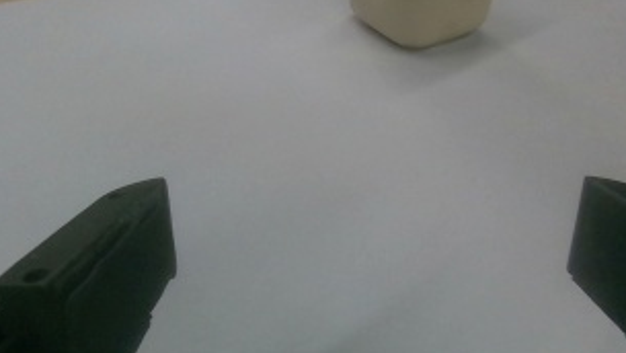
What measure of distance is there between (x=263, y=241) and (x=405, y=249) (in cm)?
5.9

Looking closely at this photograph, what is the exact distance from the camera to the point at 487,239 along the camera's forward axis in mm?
188

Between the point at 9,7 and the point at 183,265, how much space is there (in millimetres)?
294

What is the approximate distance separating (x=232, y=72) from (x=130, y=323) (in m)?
0.22

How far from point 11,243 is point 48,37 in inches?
7.20

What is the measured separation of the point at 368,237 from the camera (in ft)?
0.62

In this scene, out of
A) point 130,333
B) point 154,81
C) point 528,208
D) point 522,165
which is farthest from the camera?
point 154,81

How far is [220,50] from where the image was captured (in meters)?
0.30

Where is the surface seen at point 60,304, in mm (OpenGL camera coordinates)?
(-34, -17, -60)

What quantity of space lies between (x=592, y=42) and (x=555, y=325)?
0.24 meters

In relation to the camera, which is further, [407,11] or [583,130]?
[407,11]

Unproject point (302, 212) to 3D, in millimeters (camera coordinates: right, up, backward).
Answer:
(-4, -16, -200)

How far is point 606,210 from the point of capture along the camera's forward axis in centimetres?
8.3

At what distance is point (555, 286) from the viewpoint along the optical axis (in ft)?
0.56

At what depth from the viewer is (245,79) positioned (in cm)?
27.5

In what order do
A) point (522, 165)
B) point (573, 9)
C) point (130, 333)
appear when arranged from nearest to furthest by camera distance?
point (130, 333) < point (522, 165) < point (573, 9)

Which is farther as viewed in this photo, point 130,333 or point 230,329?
point 230,329

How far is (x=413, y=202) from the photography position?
20.3cm

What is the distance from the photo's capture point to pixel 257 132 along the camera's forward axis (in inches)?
9.41

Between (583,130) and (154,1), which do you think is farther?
(154,1)

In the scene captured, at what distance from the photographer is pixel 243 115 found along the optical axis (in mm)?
248

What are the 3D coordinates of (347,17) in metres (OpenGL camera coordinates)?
(0.026, 0.120, -0.334)

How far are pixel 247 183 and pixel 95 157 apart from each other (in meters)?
0.08
